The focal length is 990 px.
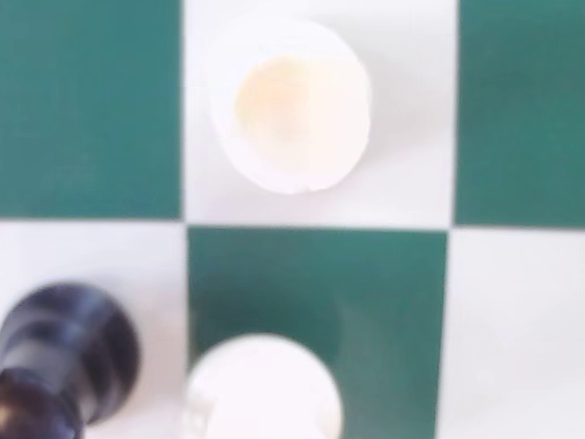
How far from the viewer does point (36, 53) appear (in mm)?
133

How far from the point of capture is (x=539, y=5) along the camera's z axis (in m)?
0.133

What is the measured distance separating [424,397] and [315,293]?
2.3 cm

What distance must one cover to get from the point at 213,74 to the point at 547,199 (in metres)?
0.050

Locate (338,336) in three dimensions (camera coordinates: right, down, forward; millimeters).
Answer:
(7, 17, 140)

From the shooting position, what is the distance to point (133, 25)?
133mm

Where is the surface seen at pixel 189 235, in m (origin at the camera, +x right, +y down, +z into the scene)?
(-0.014, 0.002, 0.138)

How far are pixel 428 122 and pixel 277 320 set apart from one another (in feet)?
0.116

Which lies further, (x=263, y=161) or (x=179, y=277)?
(x=179, y=277)

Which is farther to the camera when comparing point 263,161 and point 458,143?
point 458,143

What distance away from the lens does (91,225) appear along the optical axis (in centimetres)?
13.7

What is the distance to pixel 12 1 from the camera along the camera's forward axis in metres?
0.132

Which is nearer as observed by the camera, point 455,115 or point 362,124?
point 362,124

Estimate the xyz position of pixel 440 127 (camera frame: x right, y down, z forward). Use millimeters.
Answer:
(21, -13, 136)

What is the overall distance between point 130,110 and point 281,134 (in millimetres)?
38

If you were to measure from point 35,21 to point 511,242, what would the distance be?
7.4cm

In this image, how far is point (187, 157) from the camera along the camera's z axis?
0.446 feet

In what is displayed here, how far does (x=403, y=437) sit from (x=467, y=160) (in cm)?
4.2

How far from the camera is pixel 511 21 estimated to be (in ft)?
0.437

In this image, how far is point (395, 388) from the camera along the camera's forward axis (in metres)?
0.142

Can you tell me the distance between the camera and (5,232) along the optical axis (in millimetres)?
137
